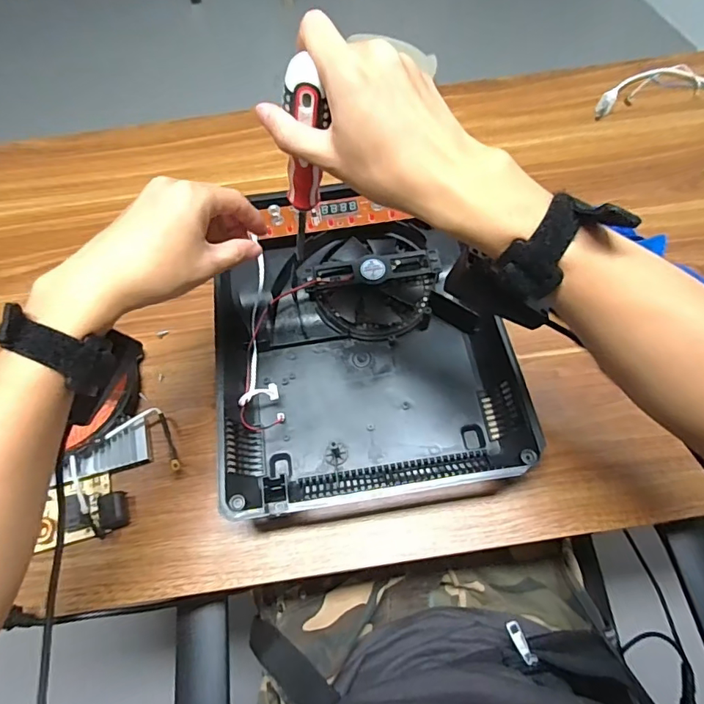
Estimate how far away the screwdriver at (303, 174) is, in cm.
36.1
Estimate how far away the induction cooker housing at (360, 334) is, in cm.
49.1
